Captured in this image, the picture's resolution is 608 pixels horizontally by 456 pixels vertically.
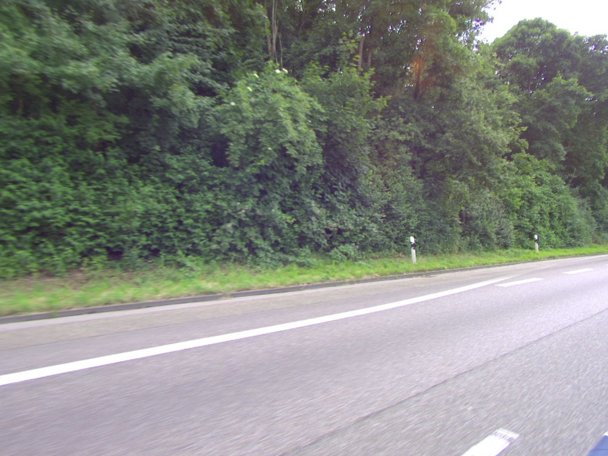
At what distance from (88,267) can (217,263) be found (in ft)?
11.7

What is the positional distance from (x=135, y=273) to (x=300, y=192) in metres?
6.43

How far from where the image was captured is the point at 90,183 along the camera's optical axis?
35.0ft

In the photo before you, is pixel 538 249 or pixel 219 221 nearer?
pixel 219 221

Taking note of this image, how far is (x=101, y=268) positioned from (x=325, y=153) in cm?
890

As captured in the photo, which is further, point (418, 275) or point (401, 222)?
point (401, 222)

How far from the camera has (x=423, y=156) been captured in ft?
68.5

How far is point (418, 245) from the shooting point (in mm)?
19147

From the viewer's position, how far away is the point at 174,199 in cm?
1126

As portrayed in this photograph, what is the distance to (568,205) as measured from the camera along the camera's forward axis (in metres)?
31.9

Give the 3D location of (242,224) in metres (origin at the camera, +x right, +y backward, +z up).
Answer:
(-1.91, -12.96, 0.11)

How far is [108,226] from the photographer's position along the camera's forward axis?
1019 centimetres

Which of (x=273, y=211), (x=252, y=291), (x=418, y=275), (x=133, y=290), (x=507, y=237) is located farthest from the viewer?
(x=507, y=237)

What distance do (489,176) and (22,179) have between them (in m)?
18.2

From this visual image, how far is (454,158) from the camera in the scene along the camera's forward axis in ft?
67.3

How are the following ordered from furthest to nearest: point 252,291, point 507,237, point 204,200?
1. point 507,237
2. point 204,200
3. point 252,291

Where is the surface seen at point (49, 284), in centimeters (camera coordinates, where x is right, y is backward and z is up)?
(-527, -836, -113)

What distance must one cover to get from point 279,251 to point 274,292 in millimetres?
3904

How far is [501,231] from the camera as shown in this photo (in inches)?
1019

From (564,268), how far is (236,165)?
1356cm

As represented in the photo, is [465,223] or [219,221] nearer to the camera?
[219,221]

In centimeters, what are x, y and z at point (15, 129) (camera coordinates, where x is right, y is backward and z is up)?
(-668, -934, 220)

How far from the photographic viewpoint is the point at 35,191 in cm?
911
